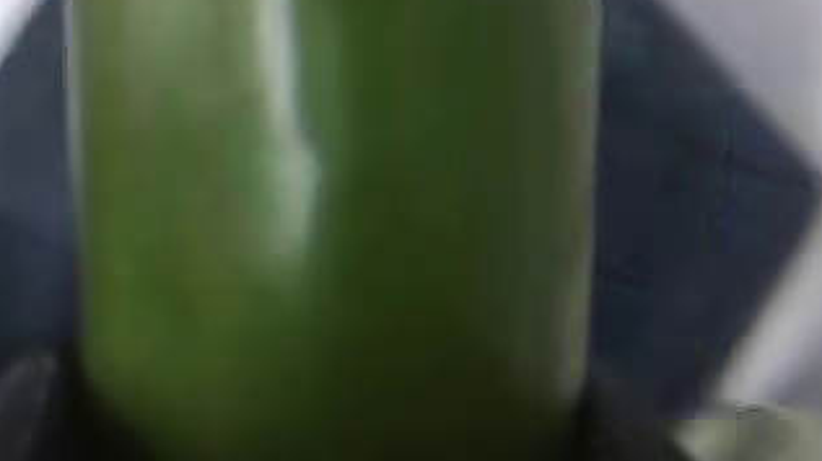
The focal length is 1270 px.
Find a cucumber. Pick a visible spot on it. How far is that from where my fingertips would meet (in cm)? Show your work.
Where the fingertips would meet: pixel (314, 432), depth ≈ 12.1 cm
Cucumber: pixel (335, 6), depth ≈ 8.2 cm
Forward = object depth − fingertip depth = 8.2 − 12.1 = -3.9 cm
Right of the fingertips ≈ 0.2 cm
Down from the fingertips ≈ -3.6 cm
Straight-line distance = √(forward² + right² + down²) = √((-3.9)² + 0.2² + (-3.6)²) = 5.3 cm
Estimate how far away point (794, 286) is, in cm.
36.5
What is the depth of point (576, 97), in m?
0.093
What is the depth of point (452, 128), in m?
0.085
